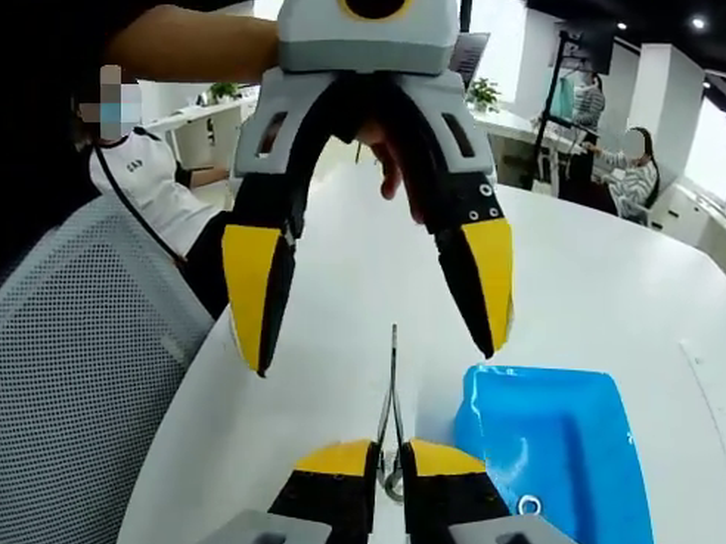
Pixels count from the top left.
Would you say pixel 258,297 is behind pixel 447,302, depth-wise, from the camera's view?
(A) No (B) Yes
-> A
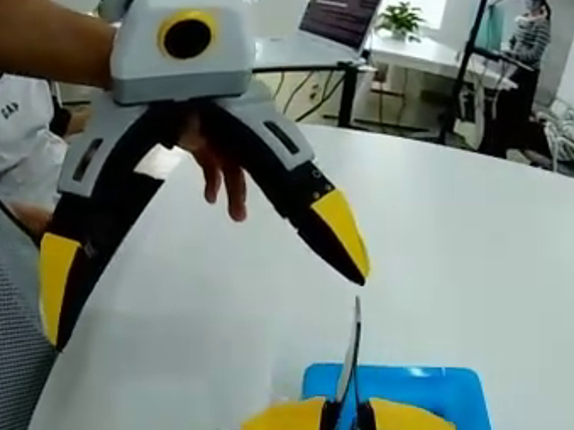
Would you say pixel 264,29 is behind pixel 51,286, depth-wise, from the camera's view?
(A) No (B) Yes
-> B
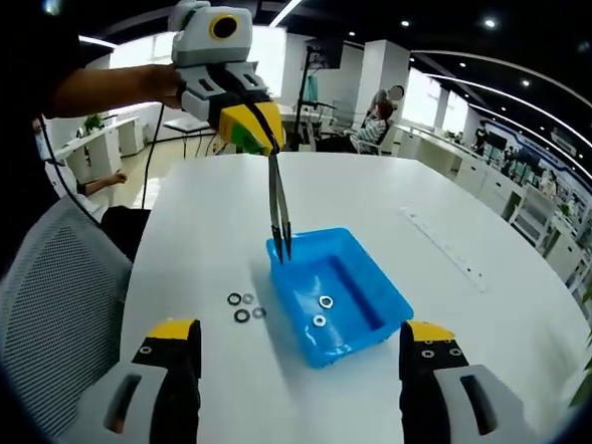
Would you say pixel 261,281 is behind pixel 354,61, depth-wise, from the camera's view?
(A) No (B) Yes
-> A
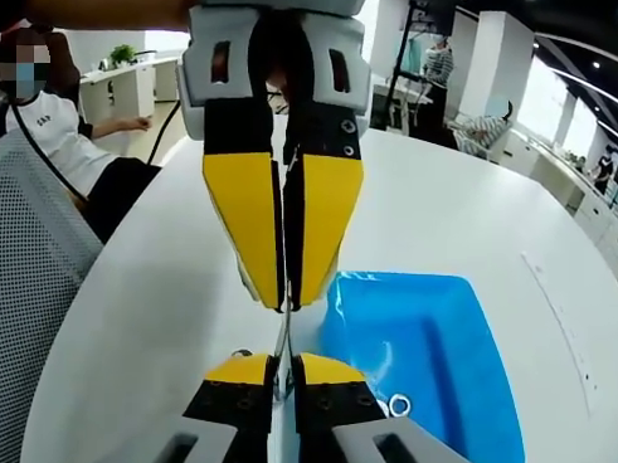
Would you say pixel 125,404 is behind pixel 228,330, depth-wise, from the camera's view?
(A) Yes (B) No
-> B
